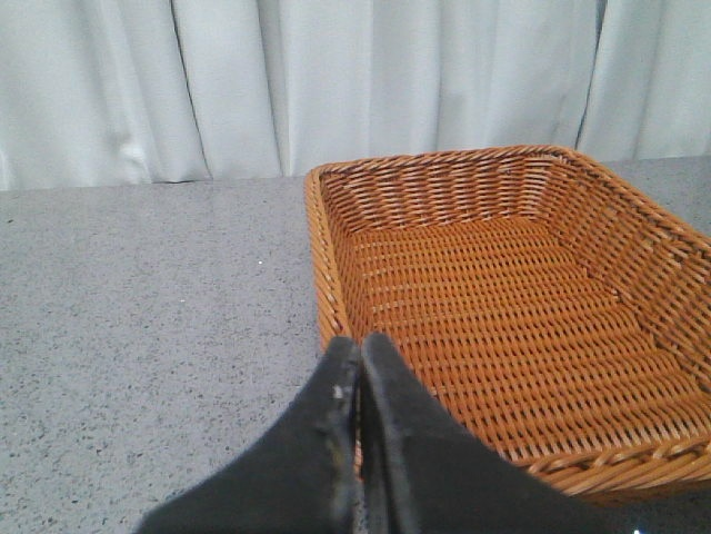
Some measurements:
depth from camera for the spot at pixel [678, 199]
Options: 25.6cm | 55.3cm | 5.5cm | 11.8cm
55.3cm
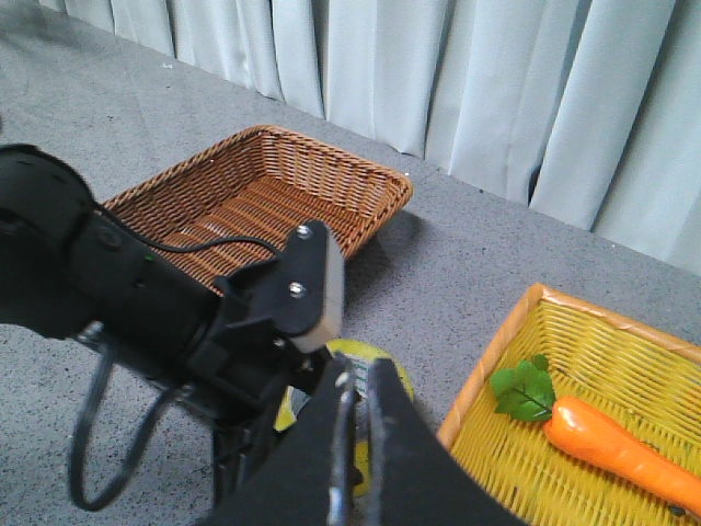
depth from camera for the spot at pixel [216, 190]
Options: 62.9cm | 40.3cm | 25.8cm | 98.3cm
62.9cm
